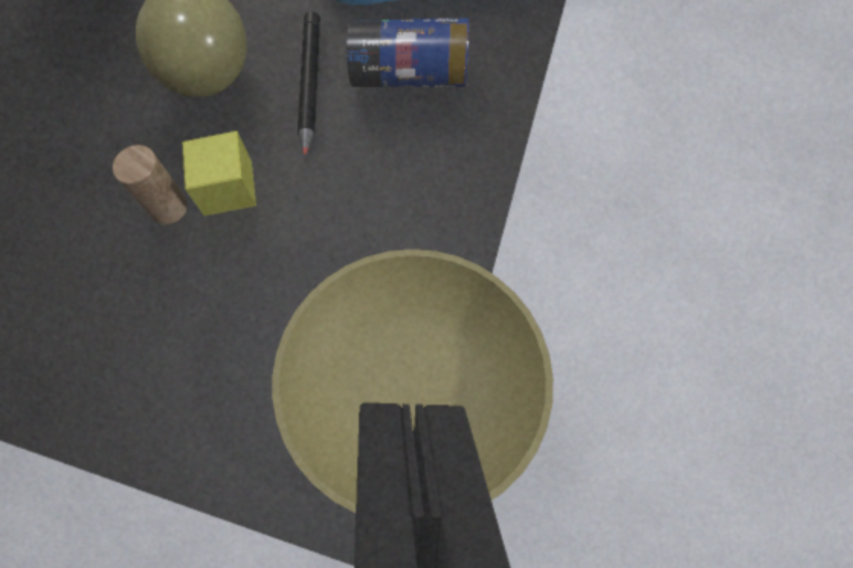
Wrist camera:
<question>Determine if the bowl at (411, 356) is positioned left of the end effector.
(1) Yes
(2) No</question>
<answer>2</answer>
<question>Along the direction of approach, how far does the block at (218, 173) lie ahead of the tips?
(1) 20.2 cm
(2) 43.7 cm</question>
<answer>1</answer>
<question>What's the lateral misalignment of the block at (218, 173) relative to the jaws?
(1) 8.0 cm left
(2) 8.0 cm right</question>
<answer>1</answer>
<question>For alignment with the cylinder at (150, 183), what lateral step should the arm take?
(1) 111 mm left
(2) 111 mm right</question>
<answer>1</answer>
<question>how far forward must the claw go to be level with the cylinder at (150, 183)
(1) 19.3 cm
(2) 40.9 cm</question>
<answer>1</answer>
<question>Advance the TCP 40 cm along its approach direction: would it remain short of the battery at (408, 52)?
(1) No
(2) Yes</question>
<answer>1</answer>
